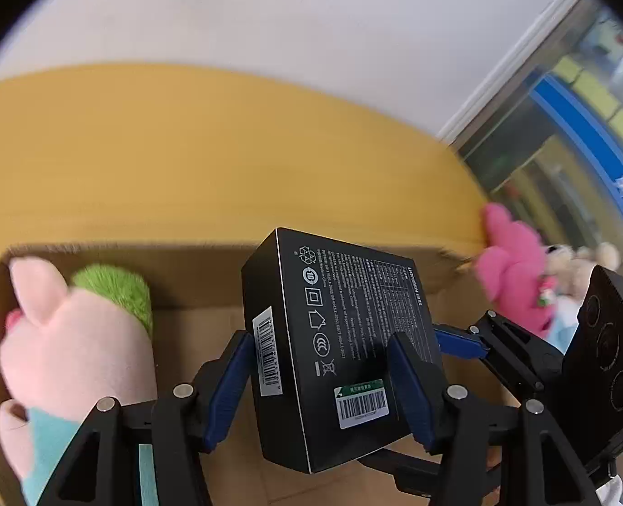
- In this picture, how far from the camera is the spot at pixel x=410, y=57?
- ~47.6 centimetres.
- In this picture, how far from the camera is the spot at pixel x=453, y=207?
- ~50.7 centimetres.
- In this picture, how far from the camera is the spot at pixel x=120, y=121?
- ~27.1 centimetres.
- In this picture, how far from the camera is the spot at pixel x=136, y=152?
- ~25.8 centimetres.
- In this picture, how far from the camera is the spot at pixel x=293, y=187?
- ~33.2 centimetres.
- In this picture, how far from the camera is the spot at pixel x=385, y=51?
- ~45.8 centimetres.
